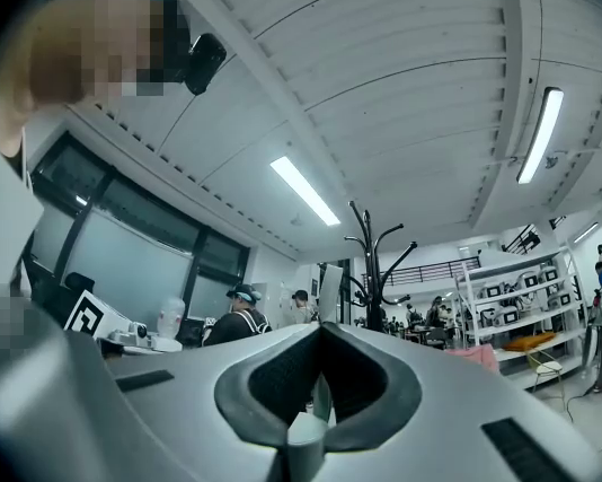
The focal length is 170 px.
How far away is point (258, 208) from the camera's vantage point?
272.3cm

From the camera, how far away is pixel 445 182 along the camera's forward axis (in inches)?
65.50

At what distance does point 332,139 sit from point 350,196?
2.564 ft

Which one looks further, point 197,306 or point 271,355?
point 197,306

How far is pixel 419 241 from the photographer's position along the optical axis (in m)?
2.763

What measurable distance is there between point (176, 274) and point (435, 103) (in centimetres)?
379.7

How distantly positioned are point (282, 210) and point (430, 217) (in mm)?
2469

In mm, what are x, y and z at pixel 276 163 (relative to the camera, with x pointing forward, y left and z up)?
(1428, 224, 684)

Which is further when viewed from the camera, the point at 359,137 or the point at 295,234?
the point at 295,234

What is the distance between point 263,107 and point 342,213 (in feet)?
5.977

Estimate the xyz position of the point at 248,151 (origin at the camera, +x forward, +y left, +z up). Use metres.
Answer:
(1.764, 0.604, 0.990)

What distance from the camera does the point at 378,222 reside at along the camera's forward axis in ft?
8.911

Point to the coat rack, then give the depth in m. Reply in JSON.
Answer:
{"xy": [375, 265], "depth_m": 0.591}

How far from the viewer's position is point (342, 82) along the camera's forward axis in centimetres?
103.0

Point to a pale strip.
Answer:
(307, 428)

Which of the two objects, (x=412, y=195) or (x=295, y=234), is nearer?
(x=412, y=195)

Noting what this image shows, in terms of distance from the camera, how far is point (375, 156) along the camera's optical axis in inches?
63.30

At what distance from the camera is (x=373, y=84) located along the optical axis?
981 millimetres

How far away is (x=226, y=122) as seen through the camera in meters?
1.443
